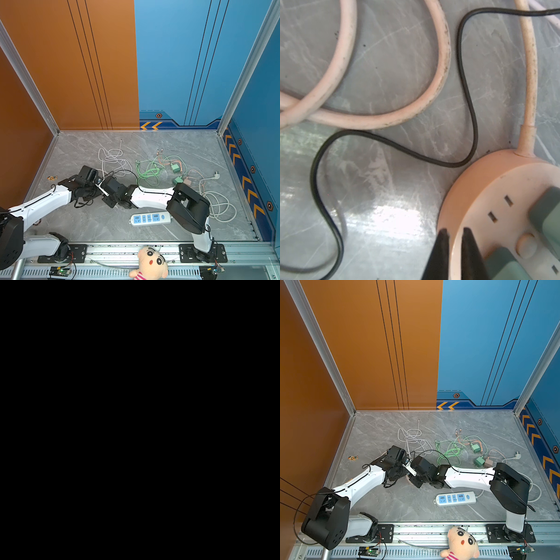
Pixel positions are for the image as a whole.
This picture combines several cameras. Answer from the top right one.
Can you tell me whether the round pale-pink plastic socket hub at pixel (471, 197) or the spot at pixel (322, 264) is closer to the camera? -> the round pale-pink plastic socket hub at pixel (471, 197)
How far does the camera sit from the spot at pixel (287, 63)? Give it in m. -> 0.11 m
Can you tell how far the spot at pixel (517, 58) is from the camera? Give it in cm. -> 13 cm
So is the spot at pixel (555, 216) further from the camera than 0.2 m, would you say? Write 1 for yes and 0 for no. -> 0
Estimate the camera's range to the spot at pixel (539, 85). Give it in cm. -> 14 cm
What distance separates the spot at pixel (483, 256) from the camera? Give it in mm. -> 117 mm
